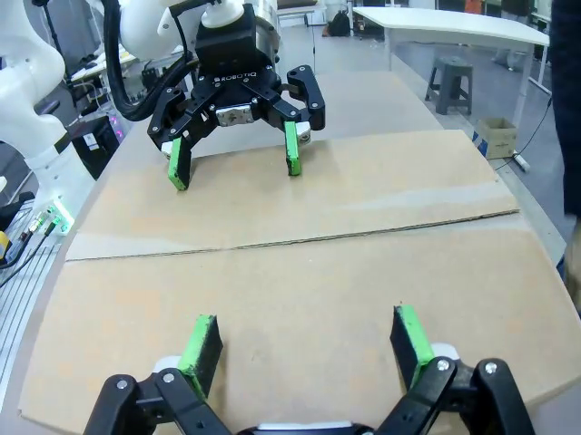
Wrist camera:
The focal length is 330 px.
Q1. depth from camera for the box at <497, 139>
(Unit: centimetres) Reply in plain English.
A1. The box at <497, 139> sits 166.5 cm from the camera.

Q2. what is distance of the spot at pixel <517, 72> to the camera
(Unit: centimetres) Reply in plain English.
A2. The camera sees the spot at pixel <517, 72> at a depth of 289.7 cm.

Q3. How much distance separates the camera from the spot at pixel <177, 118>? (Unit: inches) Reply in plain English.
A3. The distance from the camera to the spot at pixel <177, 118> is 11.0 in.

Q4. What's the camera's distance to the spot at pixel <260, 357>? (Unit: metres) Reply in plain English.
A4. The depth of the spot at pixel <260, 357> is 0.141 m.

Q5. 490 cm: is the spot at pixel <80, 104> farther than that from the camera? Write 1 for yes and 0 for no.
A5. 0

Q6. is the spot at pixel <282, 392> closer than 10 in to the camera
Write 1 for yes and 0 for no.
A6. 1

